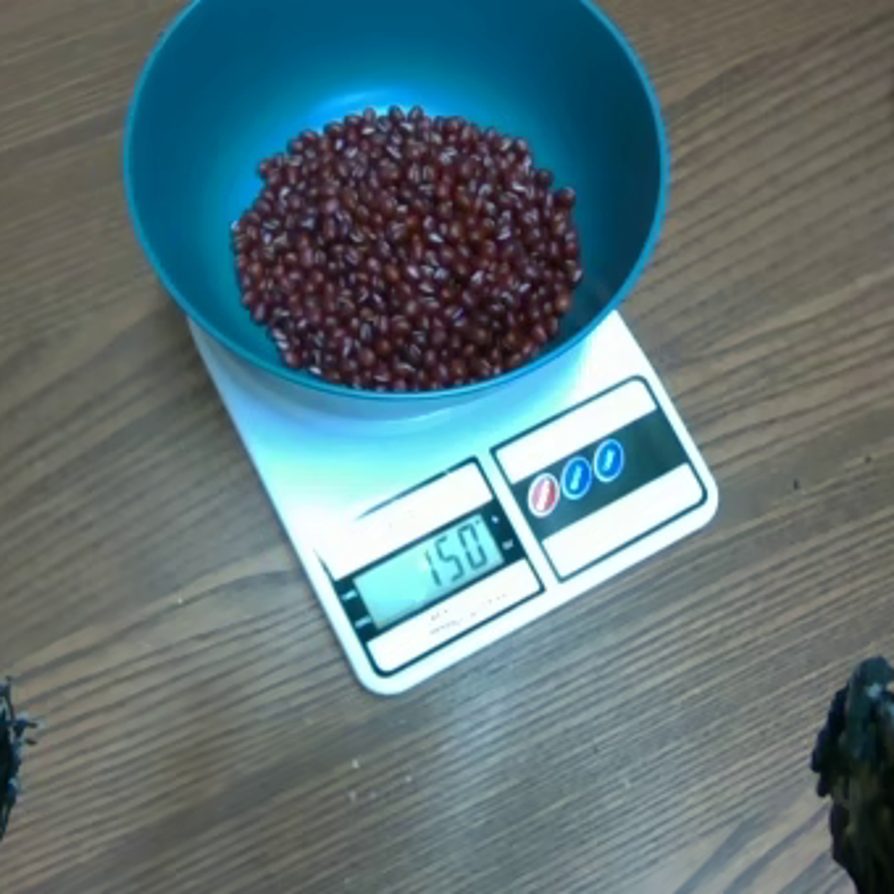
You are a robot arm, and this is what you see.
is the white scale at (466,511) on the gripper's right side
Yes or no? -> Yes.
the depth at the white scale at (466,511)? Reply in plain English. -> That's 0.318 meters.
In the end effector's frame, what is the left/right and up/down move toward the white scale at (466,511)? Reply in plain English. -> Move 0.013 meters to the right and 0.097 meters down.
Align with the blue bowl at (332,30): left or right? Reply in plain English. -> The answer is left.
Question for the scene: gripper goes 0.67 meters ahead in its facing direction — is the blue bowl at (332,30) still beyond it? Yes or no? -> No.
